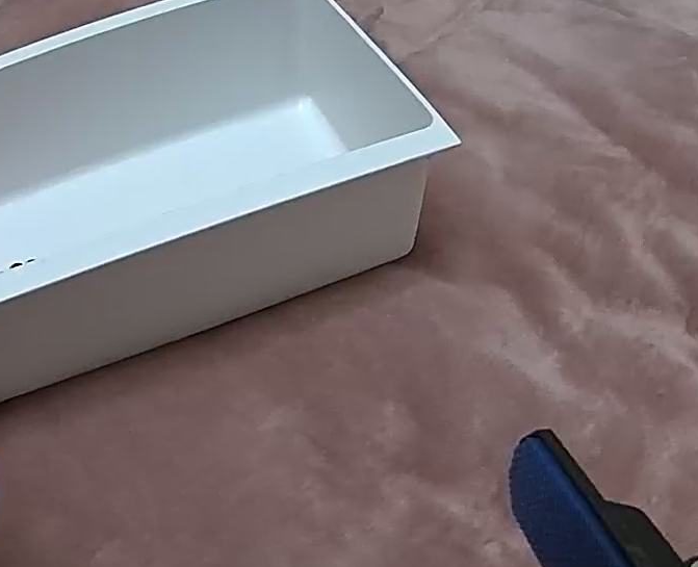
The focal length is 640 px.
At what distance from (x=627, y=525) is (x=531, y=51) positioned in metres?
0.432

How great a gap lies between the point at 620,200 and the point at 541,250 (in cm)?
6.0

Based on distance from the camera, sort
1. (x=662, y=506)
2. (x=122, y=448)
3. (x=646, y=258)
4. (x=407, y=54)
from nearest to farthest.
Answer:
1. (x=662, y=506)
2. (x=122, y=448)
3. (x=646, y=258)
4. (x=407, y=54)

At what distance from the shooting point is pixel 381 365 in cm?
30.3

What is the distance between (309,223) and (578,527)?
0.220 meters

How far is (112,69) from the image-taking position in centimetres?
35.1

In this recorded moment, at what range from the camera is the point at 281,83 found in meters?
0.418

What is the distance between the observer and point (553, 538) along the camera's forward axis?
91mm

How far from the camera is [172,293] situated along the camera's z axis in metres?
0.285

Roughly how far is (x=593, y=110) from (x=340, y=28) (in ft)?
0.584

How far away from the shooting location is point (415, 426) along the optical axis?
283 millimetres

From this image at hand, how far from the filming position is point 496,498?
0.258m

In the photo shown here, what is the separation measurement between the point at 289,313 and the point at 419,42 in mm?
254

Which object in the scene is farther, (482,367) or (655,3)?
(655,3)

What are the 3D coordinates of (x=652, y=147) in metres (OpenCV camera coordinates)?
(0.191, -0.081, 0.359)

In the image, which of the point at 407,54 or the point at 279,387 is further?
the point at 407,54

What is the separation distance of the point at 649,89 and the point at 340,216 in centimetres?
25.9

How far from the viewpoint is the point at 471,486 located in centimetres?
26.2

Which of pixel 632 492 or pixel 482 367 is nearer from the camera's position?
pixel 632 492

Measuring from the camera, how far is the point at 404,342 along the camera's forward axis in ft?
1.015

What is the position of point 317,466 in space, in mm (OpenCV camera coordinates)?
(-12, 80, 272)

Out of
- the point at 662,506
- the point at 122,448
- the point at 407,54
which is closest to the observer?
the point at 662,506

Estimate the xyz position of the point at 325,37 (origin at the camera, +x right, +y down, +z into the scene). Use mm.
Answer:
(-12, -148, 366)
